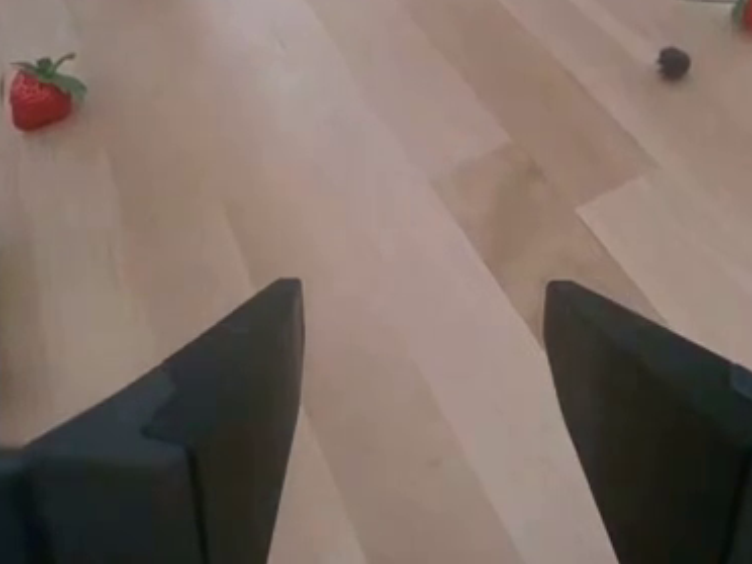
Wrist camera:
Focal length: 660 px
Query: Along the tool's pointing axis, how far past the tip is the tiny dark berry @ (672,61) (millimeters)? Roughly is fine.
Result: 232 millimetres
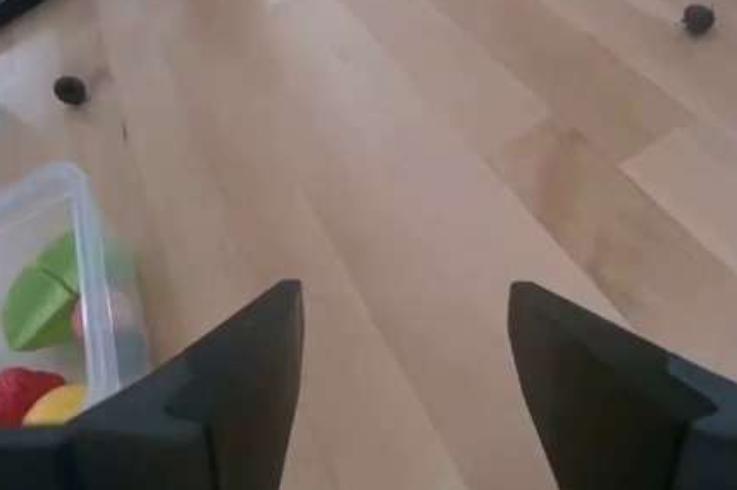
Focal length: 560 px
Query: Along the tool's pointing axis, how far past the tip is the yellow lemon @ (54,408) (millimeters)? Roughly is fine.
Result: 117 millimetres
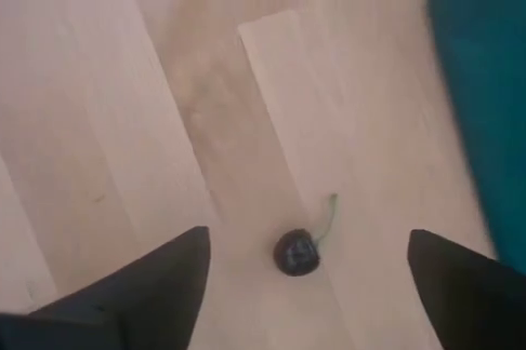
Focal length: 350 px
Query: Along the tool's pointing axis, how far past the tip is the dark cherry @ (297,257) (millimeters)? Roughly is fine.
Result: 68 millimetres
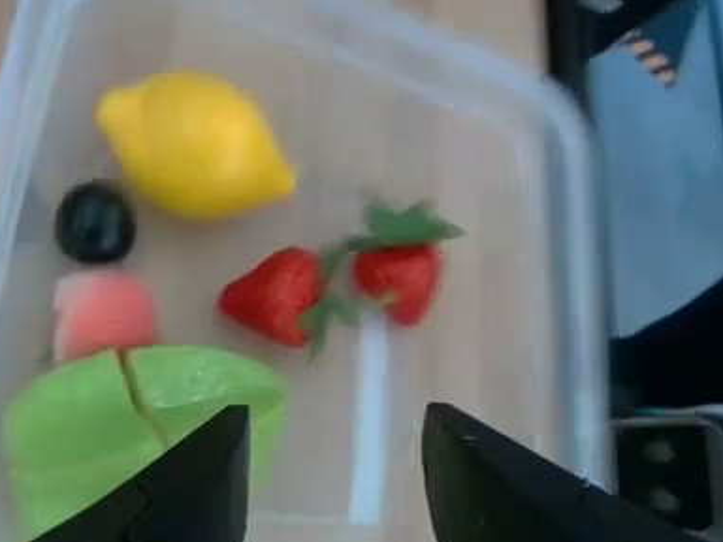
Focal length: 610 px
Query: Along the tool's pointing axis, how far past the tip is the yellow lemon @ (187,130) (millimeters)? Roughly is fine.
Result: 84 millimetres
